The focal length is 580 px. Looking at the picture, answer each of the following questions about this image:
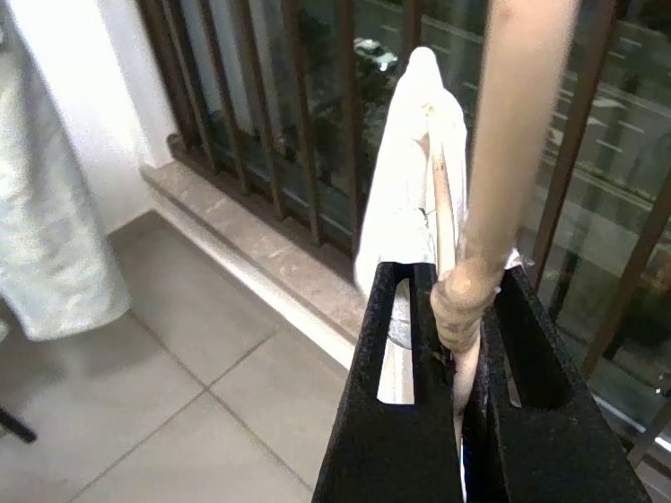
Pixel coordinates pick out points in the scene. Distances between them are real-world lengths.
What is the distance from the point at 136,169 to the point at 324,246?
0.631m

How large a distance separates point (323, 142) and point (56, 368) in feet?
3.096

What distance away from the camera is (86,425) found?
140.9cm

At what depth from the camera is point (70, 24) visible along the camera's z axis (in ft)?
4.218

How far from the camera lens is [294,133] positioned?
1124 millimetres

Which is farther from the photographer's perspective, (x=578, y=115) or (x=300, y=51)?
(x=300, y=51)

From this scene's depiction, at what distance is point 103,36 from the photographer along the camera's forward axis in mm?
1341

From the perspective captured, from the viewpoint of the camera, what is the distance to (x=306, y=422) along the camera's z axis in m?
1.303

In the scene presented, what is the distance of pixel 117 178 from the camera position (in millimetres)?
1587

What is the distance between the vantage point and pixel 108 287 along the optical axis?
106.3 centimetres

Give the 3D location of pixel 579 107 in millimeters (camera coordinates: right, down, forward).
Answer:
(272, -161, 622)

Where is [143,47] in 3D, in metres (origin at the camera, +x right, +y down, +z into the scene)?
(-0.444, -0.477, 1.402)

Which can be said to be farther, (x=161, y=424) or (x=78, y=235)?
(x=161, y=424)

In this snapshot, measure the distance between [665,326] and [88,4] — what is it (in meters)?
1.265

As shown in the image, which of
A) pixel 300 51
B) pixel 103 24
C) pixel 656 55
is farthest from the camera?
pixel 103 24

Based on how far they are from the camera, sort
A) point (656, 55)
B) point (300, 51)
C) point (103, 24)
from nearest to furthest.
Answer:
point (656, 55) < point (300, 51) < point (103, 24)

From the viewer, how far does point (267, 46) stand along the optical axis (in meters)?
1.024

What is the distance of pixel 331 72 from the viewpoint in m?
0.941

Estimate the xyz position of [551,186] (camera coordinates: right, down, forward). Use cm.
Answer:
(27.7, -8.4, 72.2)

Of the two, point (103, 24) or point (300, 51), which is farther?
point (103, 24)

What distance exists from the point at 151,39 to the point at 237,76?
0.322 metres

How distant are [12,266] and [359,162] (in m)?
0.581

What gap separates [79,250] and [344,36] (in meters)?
0.542
